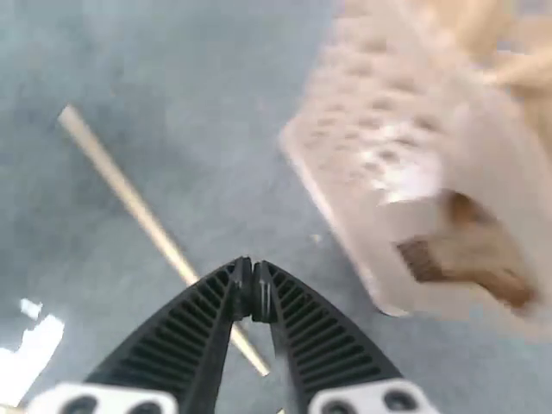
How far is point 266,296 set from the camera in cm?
12.1

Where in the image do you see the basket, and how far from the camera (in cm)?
(405,164), 15.4 cm

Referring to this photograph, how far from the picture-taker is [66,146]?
0.230 m

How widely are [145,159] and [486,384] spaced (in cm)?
25.7

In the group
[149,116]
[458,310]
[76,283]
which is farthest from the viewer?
[149,116]

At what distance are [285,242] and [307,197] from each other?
0.111 ft

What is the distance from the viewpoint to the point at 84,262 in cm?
21.7

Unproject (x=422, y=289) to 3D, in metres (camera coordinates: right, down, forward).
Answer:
(0.072, 0.043, 0.205)

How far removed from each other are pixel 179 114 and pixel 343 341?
0.647 feet

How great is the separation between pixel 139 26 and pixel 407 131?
208mm

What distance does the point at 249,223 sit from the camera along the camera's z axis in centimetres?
24.1

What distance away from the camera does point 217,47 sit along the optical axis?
26.9cm

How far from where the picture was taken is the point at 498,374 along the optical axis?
0.252 metres

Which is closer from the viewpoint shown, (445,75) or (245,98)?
(445,75)

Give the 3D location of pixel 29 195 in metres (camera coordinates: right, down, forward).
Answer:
(-0.143, -0.007, 0.219)

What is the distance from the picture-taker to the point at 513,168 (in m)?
0.110

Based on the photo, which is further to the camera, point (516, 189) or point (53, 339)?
point (53, 339)

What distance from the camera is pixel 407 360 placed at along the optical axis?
0.242 meters
